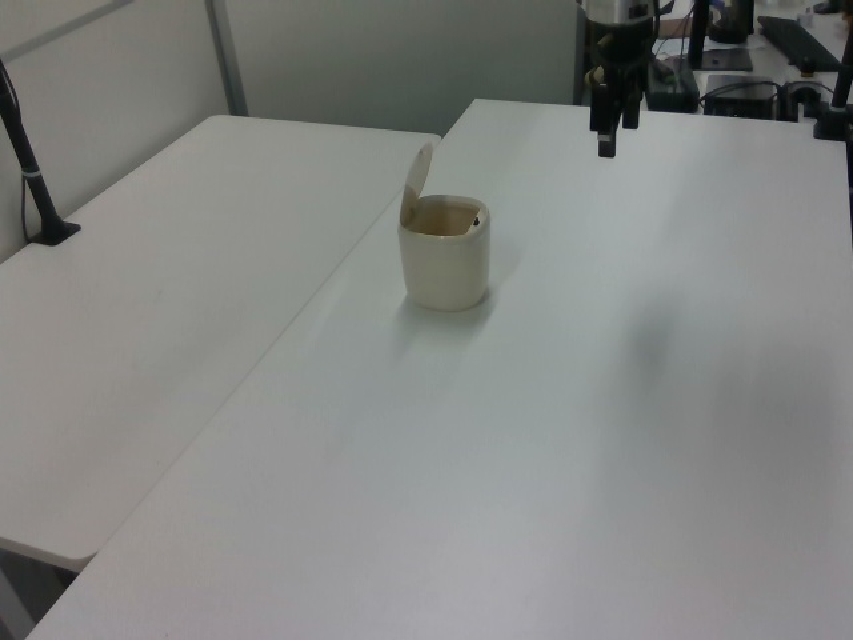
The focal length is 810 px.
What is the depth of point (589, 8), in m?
0.985
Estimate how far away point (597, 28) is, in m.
1.008
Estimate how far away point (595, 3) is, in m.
0.971
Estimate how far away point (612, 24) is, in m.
0.983
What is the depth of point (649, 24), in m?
0.996
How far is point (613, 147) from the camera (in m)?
1.058
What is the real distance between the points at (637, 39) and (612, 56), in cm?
3.5
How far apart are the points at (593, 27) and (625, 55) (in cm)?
5.7
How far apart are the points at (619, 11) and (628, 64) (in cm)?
6.9
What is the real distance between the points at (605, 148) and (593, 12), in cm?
16.9
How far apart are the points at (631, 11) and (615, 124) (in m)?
0.138
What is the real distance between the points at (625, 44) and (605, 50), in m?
0.025
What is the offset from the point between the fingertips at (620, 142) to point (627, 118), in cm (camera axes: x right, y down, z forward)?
1.4, -3.8, 2.2
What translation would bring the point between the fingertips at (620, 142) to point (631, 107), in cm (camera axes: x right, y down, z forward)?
1.7, -5.0, 1.0
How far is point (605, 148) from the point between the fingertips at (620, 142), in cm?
5.9
